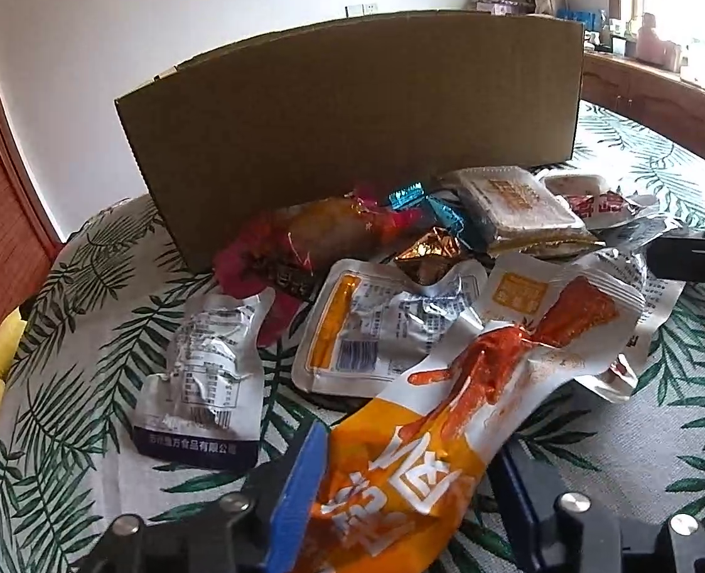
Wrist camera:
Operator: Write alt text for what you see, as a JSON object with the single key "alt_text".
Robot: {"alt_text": "Assorted packaged snacks on a leaf-patterned tablecloth in front of a brown cardboard box, with a robot gripper in the foreground."}
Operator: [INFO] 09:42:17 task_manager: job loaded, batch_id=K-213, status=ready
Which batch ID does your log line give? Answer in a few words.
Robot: Batch K-213
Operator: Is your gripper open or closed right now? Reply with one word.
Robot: Open
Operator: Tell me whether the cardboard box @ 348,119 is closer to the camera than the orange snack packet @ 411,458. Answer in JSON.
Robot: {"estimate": false}
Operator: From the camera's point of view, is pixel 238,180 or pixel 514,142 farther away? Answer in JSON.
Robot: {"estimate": "pixel 514,142"}
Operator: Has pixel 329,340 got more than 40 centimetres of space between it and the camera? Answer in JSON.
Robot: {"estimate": false}
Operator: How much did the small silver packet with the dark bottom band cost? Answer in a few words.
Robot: Can't tell from the photo.
